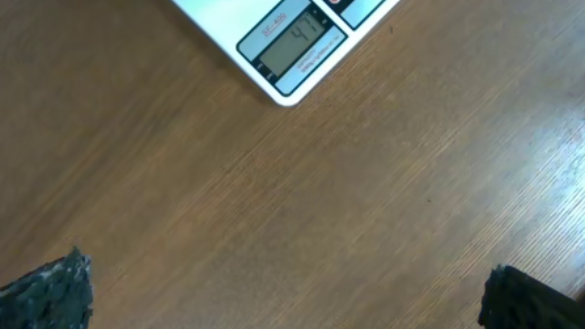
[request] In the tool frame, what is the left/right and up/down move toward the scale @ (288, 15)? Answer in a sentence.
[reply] The gripper is lined up with the scale once it moves 0.2 inches to the left and 0.4 inches up.
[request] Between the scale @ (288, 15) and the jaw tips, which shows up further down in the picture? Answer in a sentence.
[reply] The jaw tips are further down in the picture.
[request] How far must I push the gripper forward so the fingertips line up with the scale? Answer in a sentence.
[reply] The forward offset of the scale from the gripper's fingertips along the approach axis is 10.2 inches.
